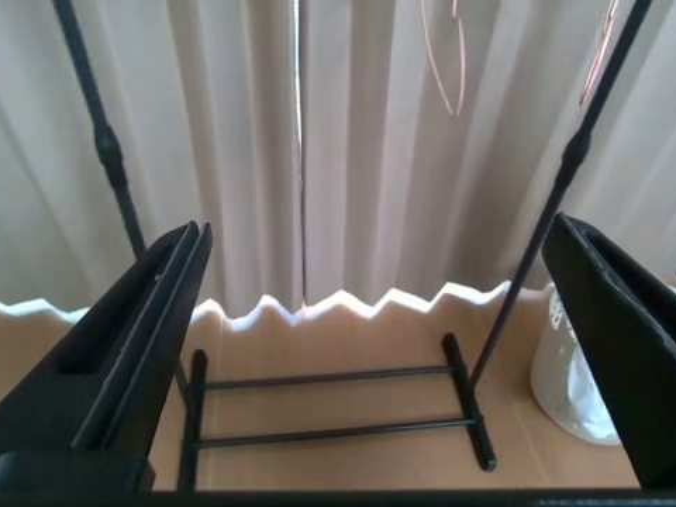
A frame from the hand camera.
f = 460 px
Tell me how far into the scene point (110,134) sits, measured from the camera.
65.5cm

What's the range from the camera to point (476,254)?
149.0cm

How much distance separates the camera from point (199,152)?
109.5cm

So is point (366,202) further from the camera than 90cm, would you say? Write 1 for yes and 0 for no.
1

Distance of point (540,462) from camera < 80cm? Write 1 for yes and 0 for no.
0

